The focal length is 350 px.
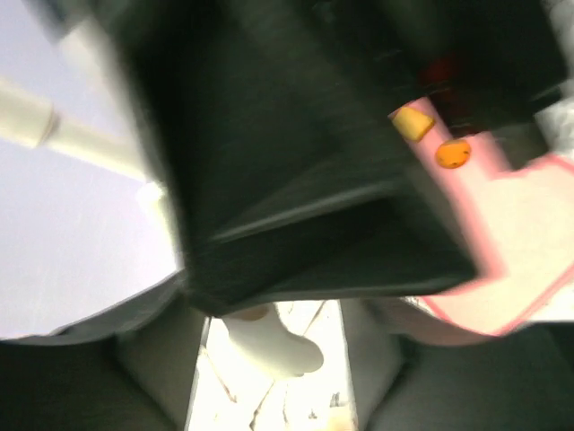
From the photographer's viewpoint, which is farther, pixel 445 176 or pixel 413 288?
pixel 445 176

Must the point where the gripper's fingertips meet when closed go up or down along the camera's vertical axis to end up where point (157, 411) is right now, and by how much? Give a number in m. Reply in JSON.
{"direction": "down", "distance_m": 0.027}

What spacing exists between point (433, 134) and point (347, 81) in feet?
1.633

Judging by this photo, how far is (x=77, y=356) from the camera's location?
5.2 centimetres

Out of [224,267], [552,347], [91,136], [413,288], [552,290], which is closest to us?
[552,347]

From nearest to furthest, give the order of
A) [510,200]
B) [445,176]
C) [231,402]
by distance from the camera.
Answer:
[510,200], [445,176], [231,402]

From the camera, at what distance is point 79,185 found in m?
0.567

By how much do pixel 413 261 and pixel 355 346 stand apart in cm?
5.2

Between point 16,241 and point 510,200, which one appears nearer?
point 510,200

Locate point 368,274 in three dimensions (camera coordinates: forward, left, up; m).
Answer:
(0.068, -0.015, -0.010)

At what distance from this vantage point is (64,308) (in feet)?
1.832

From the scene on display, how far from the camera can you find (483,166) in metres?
0.433

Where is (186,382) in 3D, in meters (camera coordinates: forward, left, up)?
(0.107, 0.031, -0.050)

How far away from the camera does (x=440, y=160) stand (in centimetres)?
46.9

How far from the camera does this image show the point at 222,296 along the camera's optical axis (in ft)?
0.310

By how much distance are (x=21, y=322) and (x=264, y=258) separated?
0.608m

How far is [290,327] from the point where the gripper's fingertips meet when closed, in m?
0.430

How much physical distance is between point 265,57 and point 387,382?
0.207ft

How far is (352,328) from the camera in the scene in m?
0.107

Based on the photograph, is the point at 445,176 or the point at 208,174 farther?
the point at 445,176

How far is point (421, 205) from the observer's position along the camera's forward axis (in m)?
0.047

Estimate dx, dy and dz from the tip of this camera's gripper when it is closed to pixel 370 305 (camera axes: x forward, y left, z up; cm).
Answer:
(-5.7, -2.8, -0.4)

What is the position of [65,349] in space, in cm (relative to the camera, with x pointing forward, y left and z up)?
(5.0, 3.2, -1.9)

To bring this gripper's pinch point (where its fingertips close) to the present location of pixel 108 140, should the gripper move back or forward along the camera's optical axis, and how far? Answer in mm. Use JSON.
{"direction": "forward", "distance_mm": 116}

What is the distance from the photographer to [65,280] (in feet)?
1.827

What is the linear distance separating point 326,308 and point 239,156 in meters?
0.508
